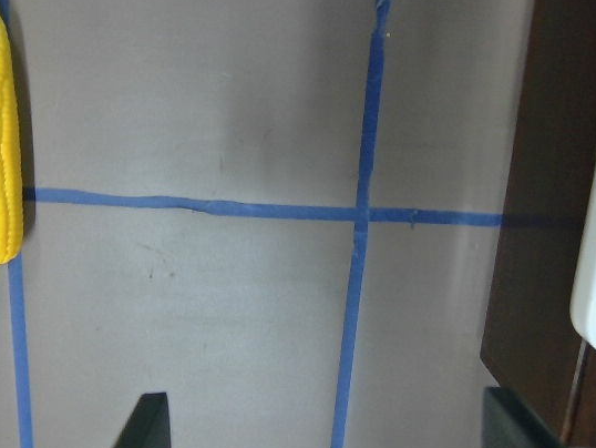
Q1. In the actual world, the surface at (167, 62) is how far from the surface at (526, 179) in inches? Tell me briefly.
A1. The surface at (526, 179) lies at a distance from the surface at (167, 62) of about 9.7 inches.

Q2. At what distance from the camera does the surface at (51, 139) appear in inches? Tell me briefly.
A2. The camera sees the surface at (51, 139) at a depth of 13.5 inches.

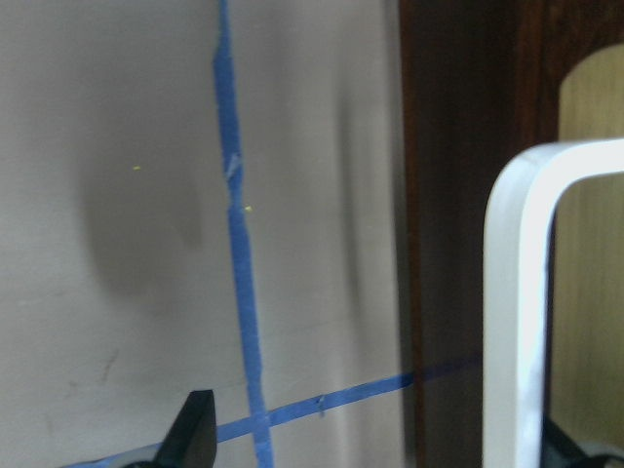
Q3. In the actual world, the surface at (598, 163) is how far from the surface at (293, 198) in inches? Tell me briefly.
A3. The surface at (293, 198) lies at a distance from the surface at (598, 163) of about 5.6 inches.

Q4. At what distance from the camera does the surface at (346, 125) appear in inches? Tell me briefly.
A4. The camera sees the surface at (346, 125) at a depth of 9.8 inches.

